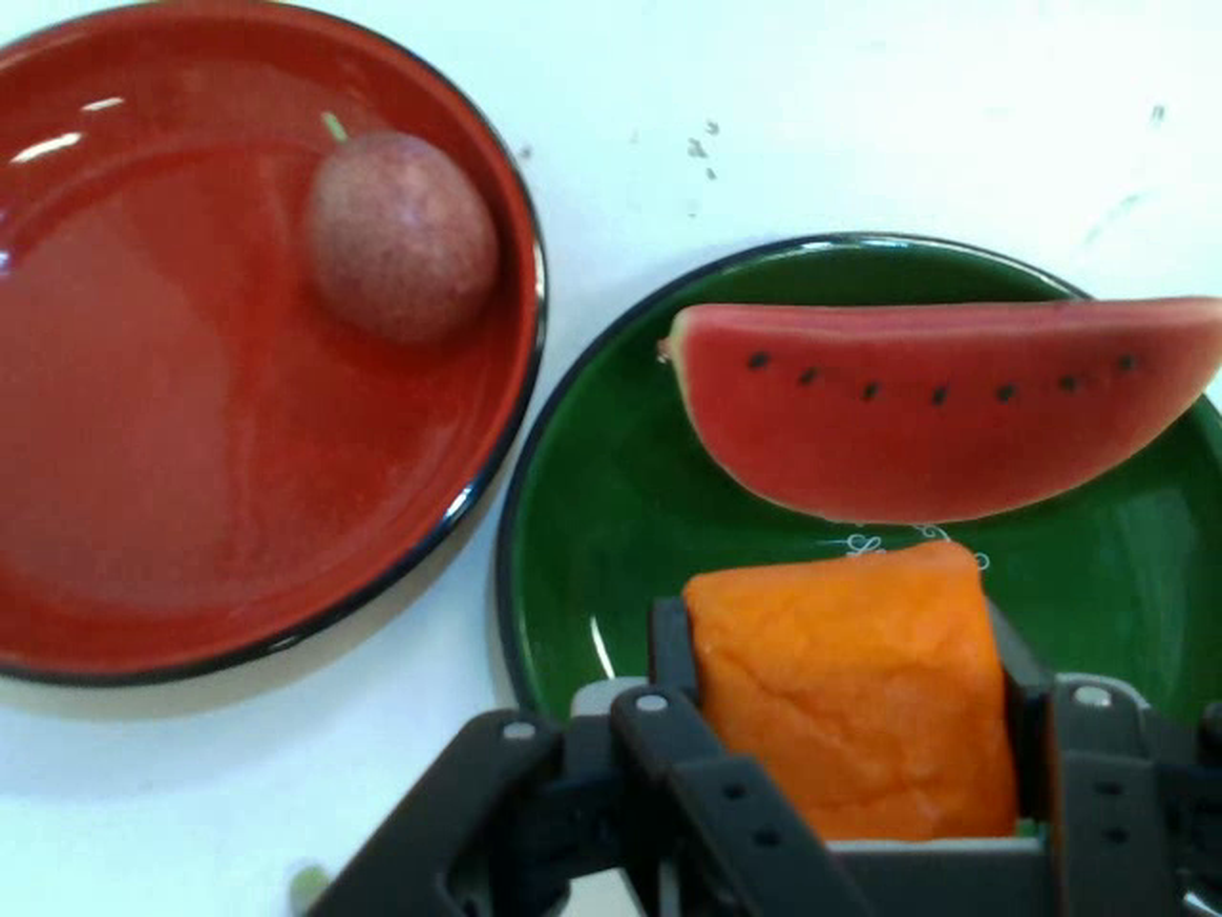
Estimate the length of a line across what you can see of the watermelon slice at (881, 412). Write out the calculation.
Physical size ≈ 13.8 cm
Opposite edges: (691, 415), (1185, 409)
Size in the image = sqrt((1185 - 691)^2 + (415 - 409)^2) = 494 px
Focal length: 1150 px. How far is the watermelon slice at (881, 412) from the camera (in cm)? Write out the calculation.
Distance from the camera = focal length * physical size / size in the image = 1150 * 13.8 / 494 = 32.1 cm
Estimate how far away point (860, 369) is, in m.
0.31
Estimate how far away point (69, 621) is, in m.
0.35
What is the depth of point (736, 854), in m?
0.10
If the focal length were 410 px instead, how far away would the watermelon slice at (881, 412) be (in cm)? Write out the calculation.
Distance from the camera = focal length * physical size / size in the image = 410 * 13.8 / 494 = 11.5 cm
